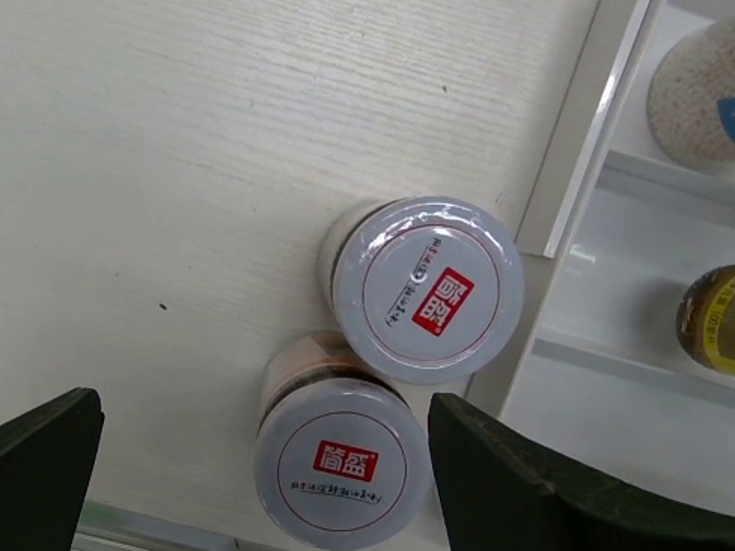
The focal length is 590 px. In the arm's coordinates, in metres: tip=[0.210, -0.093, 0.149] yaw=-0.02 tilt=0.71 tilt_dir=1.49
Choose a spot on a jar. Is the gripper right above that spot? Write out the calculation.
Jar: at (422, 279)
Spot straight below the gripper: (257, 323)
Error right in the image ≈ 0.052 m
Error up in the image ≈ 0.029 m
Image right, in the arm's axes = (cos(yaw), sin(yaw)) = (cos(-0.02), sin(-0.02)) = (1.000, -0.020)
Image up, in the arm's axes = (-sin(yaw), cos(yaw)) = (0.020, 1.000)
Move = error right * image right + error up * image up = 0.052 * (1.000, -0.020) + 0.029 * (0.020, 1.000) = (0.053, 0.028) m
New position = tip + move = (0.210, -0.093) + (0.053, 0.028) = (0.263, -0.065) m
Distance to move = sqrt(0.053^2 + 0.028^2) = 0.060 m
Lined up (within 0.02 m)? 0.060 >= 0.02, so no
